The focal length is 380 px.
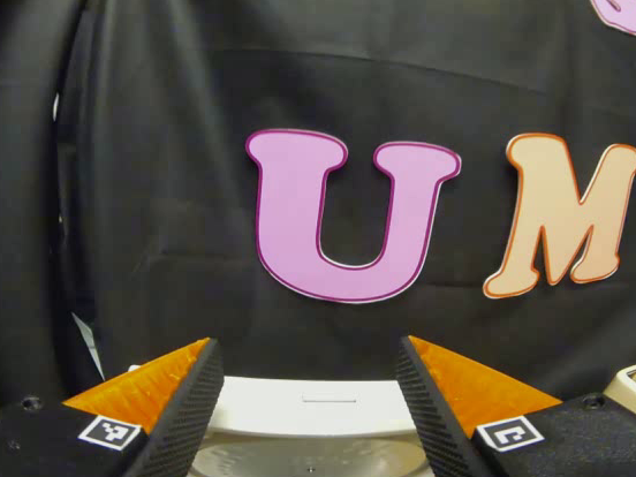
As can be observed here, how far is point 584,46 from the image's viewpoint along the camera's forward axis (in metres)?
0.430

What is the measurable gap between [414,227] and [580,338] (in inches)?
18.47

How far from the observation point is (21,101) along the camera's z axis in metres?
0.332

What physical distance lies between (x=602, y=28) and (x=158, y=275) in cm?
91.3

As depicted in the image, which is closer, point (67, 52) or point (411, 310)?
point (67, 52)

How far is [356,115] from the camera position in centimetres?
50.0

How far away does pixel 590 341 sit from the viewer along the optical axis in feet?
1.918

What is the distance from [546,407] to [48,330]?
1.940 ft

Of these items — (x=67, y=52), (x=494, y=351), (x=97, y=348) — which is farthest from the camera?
(x=494, y=351)

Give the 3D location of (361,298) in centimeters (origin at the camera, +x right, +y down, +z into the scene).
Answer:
(6.6, 10.8, 56.2)

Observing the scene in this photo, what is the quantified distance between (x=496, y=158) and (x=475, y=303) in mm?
266

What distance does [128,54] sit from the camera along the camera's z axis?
42.2 cm

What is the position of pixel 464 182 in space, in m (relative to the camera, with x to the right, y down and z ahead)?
(0.216, -0.087, 0.504)

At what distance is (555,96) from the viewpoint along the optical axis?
45.6 centimetres

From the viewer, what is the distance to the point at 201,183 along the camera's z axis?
20.93 inches

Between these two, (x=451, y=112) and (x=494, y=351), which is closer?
(x=451, y=112)

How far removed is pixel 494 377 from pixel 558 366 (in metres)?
0.704

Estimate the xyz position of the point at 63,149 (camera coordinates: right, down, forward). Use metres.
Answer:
(-0.370, -0.128, 0.426)

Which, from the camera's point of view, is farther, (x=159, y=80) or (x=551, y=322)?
(x=551, y=322)

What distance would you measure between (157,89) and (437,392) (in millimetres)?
549

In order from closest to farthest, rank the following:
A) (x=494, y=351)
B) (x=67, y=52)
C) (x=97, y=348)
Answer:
1. (x=67, y=52)
2. (x=97, y=348)
3. (x=494, y=351)

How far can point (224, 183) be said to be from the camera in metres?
0.542

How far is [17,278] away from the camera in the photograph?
379 mm
